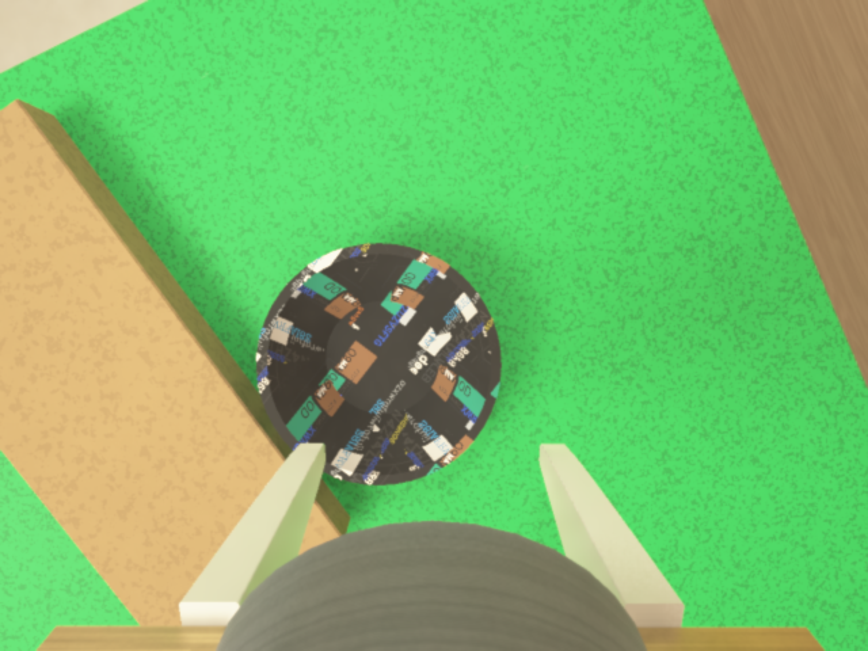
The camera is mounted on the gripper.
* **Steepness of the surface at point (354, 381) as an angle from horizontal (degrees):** 0 deg
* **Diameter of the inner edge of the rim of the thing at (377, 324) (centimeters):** 8.4 cm
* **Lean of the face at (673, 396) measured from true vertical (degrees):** 90 deg
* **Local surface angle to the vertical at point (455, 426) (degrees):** 36 deg
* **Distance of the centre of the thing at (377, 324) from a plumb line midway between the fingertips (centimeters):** 2.7 cm
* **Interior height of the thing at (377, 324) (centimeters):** 2.3 cm
